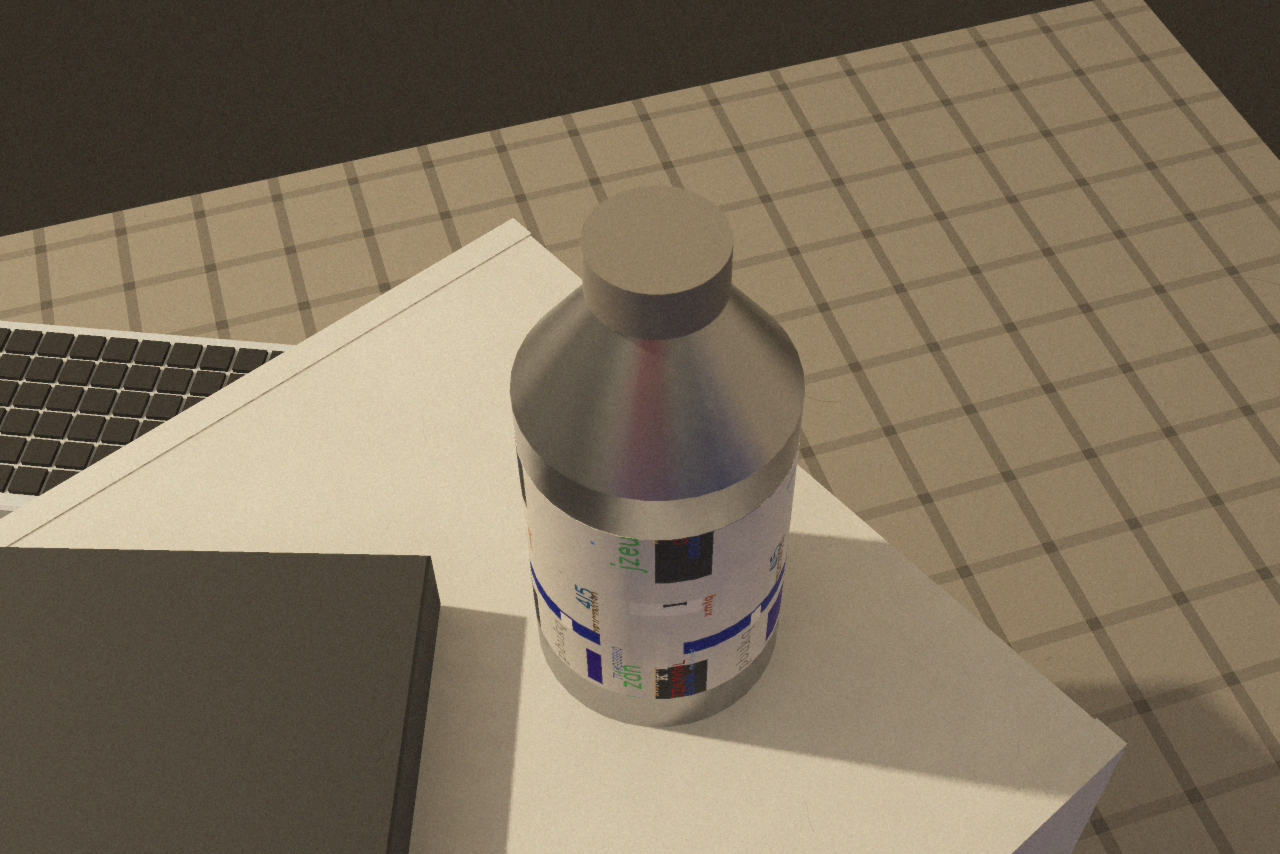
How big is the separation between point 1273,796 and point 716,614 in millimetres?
479

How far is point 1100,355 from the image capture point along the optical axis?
2.935 ft

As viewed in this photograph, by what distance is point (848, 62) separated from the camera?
1.060 metres

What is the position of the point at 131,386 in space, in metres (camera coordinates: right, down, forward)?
(-0.283, -0.023, 0.866)

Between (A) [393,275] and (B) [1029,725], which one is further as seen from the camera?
(A) [393,275]

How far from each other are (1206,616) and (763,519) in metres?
0.522

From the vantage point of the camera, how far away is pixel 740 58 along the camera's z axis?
7.740ft

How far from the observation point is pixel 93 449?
84.1cm

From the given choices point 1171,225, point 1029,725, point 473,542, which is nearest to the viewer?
point 1029,725

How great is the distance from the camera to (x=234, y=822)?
1.160ft

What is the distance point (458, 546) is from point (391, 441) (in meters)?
0.043

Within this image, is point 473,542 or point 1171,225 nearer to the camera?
point 473,542

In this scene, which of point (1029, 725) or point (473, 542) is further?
point (473, 542)

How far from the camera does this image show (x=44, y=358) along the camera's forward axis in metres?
0.879

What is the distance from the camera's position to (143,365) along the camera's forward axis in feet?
2.884

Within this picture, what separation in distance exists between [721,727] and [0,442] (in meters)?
0.583

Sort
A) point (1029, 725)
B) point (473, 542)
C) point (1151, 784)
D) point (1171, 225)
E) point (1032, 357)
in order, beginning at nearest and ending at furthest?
1. point (1029, 725)
2. point (473, 542)
3. point (1151, 784)
4. point (1032, 357)
5. point (1171, 225)

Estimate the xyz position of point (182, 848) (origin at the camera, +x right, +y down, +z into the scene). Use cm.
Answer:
(-10.3, 9.5, 35.0)

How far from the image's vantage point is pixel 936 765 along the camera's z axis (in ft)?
1.272

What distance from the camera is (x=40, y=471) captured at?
2.721 ft

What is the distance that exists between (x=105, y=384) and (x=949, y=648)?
601mm

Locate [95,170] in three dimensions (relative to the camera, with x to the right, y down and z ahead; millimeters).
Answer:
(-778, -367, 2219)

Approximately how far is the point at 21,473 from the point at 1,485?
0.012 metres
